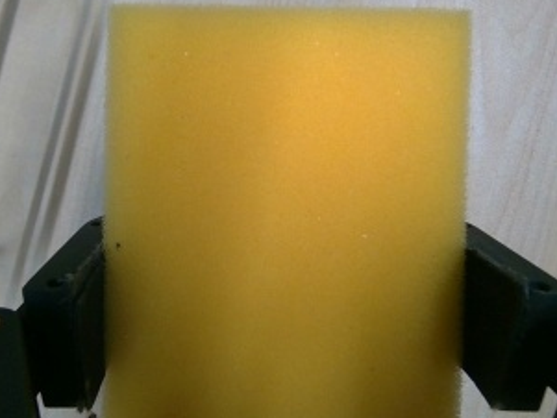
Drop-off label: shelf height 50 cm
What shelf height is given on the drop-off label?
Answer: The shelf height given is 50 cm.
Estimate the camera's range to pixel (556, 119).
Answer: 6.1 inches
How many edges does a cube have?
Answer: Twelve edges
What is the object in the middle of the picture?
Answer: It looks like a yellow sponge or block of foam.
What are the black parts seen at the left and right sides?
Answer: They look like the fingers of a gripper.
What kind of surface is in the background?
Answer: It is a pale surface with a light wood-like grain.
